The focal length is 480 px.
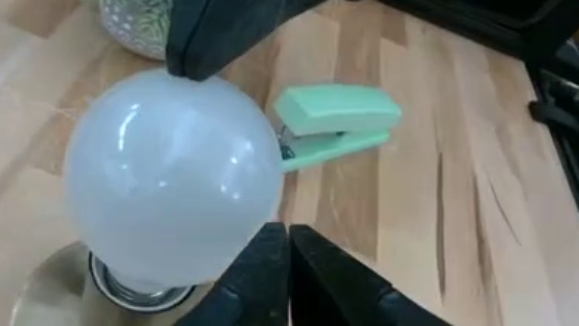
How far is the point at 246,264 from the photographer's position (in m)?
0.08

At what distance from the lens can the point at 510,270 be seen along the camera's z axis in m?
0.34

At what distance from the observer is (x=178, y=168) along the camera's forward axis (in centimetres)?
11.3

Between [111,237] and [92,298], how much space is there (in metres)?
0.11

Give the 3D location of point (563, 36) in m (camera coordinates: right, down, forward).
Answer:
(0.286, -0.134, 0.542)

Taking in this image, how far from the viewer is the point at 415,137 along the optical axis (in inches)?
15.69

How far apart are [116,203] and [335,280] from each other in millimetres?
61

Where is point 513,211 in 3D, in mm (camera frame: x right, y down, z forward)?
(166, 36, 384)

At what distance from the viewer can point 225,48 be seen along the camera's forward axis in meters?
0.13

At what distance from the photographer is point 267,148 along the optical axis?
0.13 metres

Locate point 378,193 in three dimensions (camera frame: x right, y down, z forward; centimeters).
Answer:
(5.9, 2.1, 33.8)

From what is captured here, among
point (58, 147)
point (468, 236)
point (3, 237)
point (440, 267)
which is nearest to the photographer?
point (3, 237)

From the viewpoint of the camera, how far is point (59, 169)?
0.817 feet

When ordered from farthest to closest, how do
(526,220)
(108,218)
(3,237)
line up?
(526,220), (3,237), (108,218)

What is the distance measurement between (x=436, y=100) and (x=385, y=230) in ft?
0.59

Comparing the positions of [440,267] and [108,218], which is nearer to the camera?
[108,218]

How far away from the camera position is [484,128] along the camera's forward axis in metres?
0.45

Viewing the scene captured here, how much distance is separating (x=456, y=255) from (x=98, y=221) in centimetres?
26.7

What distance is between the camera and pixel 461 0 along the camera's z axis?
57.0cm

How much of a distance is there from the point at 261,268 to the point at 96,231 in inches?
2.24

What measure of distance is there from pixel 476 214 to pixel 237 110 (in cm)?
28.4

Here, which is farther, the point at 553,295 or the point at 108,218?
the point at 553,295
